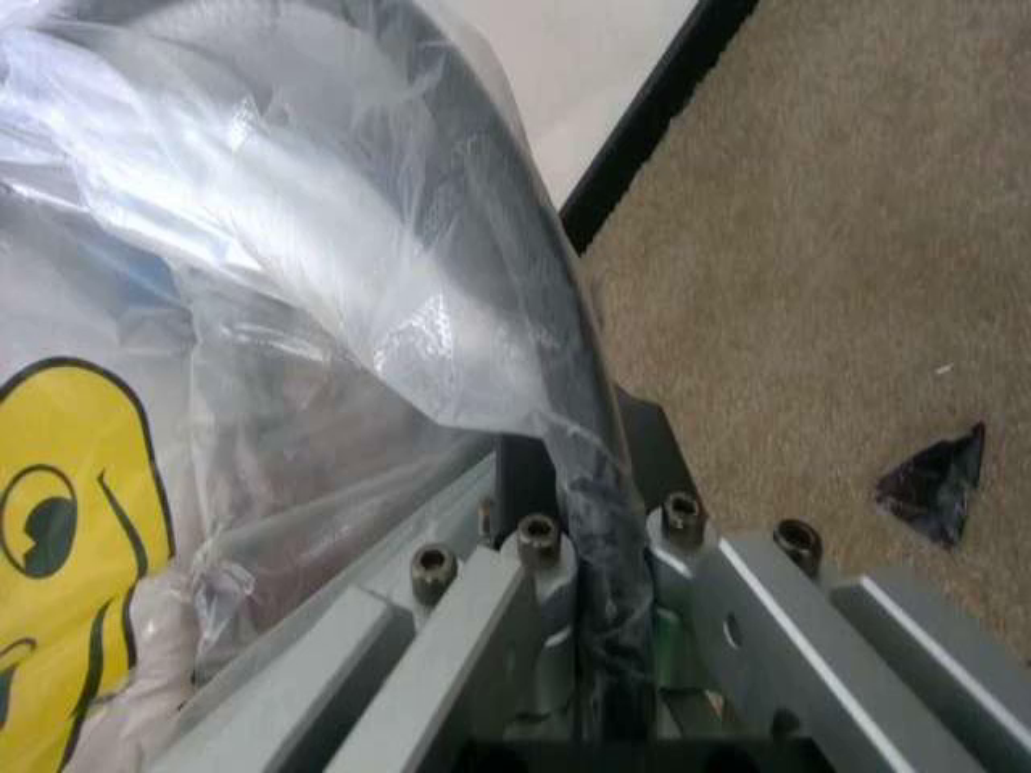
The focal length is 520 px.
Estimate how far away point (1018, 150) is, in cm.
32.8
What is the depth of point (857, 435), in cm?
35.3
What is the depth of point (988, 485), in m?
0.303
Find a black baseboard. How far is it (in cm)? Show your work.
Pixel: (670, 89)
Edge pixels: (633, 102), (667, 126)
Size in pixels = √((667 − 633)² + (126 − 102)²) = 42 px
Real size ≈ 4.2 cm
Distance from the camera = focal length × real size / size in pixels = 520 × 4.2 / 42 = 52.0 cm
